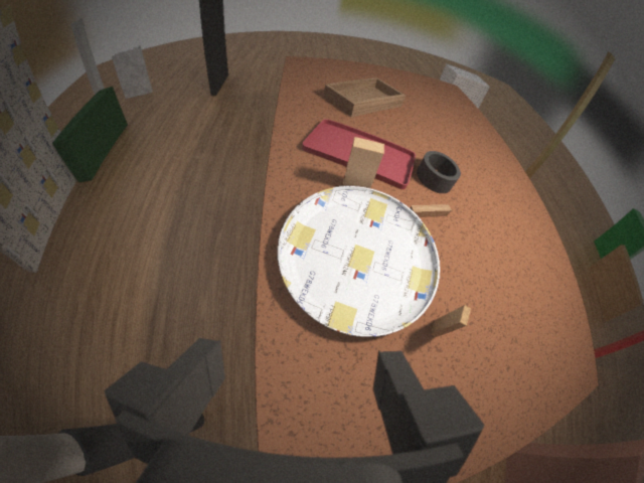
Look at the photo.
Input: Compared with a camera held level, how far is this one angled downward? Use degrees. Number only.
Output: 59
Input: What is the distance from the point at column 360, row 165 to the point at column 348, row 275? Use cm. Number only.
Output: 19.8
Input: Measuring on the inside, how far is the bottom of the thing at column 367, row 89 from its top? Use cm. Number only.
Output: 3.6
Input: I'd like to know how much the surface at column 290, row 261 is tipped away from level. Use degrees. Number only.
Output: 23
